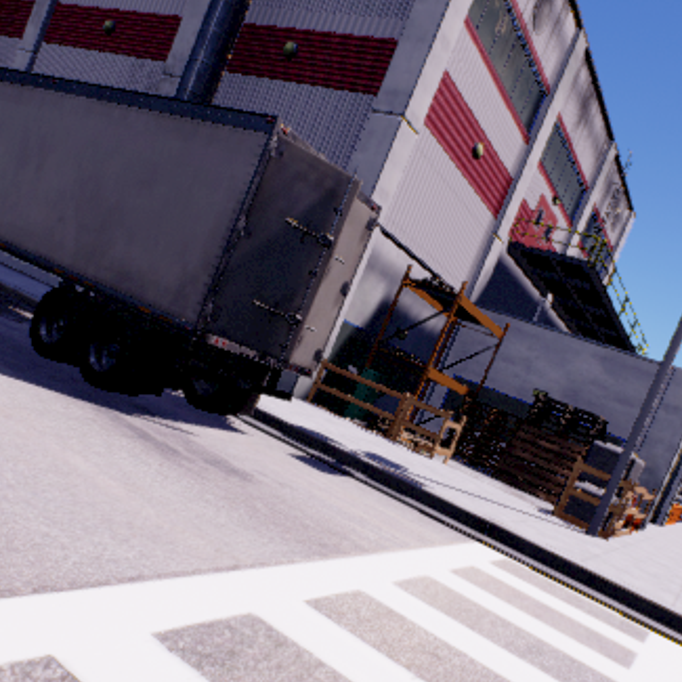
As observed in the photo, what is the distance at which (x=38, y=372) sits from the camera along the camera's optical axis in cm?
860

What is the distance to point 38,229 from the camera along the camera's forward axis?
34.7 ft

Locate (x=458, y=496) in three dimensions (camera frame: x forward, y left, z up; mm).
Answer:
(10769, -1936, -2578)

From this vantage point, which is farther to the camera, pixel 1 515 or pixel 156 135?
pixel 156 135

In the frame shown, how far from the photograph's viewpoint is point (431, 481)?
36.9 ft

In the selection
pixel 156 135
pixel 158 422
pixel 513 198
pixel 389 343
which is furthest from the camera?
pixel 513 198

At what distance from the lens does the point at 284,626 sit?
3853 mm

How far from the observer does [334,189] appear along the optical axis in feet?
29.3

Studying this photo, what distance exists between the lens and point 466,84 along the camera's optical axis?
19.5 meters

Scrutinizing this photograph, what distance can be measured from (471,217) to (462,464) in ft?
26.9

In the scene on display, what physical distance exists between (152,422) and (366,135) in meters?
11.5

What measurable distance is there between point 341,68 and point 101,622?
17.7m

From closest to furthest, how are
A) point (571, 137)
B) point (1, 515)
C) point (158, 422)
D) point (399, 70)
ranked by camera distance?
point (1, 515)
point (158, 422)
point (399, 70)
point (571, 137)

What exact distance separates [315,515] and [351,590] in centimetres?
195

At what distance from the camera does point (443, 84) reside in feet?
60.8

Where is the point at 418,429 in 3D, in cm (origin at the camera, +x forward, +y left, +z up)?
(1571, -185, -214)

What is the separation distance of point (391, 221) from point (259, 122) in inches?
404

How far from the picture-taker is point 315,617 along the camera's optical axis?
4.16m

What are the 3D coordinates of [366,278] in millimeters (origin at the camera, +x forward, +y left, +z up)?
(18401, -700, 1609)

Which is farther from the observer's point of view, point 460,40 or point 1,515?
point 460,40

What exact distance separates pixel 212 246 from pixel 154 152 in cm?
196

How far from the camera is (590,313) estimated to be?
3164 centimetres

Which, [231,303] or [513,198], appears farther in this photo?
[513,198]
